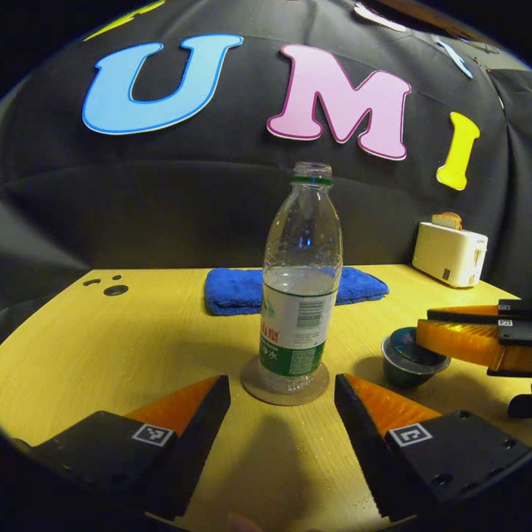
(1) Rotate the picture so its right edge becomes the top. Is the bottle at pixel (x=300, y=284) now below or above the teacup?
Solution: below
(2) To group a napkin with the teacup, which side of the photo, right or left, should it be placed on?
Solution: right
